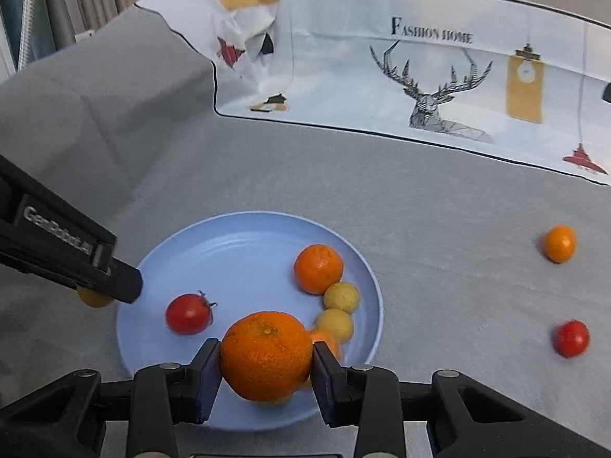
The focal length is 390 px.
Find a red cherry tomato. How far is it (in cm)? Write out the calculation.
Pixel: (188, 315)
Edges: (165, 316), (211, 311)
Size in the image = √((211 − 165)² + (316 − 311)²) = 46 px
Physical size ≈ 3.5 cm
Distance from the camera = focal length × physical size ÷ size in the image = 390 × 3.5 ÷ 46 = 29.7 cm
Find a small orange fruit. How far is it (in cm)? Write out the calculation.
Pixel: (318, 266)
Edges: (298, 283), (336, 253)
Size in the image = √((336 − 298)² + (283 − 253)²) = 48 px
Physical size ≈ 3.8 cm
Distance from the camera = focal length × physical size ÷ size in the image = 390 × 3.8 ÷ 48 = 30.9 cm
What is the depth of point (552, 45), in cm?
38.8
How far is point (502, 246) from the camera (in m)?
0.322
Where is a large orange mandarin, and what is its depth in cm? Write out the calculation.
Pixel: (266, 350)
Edges: (220, 356), (311, 356)
Size in the image = 311 − 220 = 91 px
Physical size ≈ 3.0 cm
Distance from the camera = focal length × physical size ÷ size in the image = 390 × 3.0 ÷ 91 = 12.9 cm
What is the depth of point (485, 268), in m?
0.308
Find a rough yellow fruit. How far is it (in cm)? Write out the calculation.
Pixel: (344, 296)
Edges: (325, 292), (359, 300)
Size in the image = √((359 − 325)² + (300 − 292)²) = 35 px
Physical size ≈ 2.6 cm
Distance from the camera = focal length × physical size ÷ size in the image = 390 × 2.6 ÷ 35 = 29.0 cm
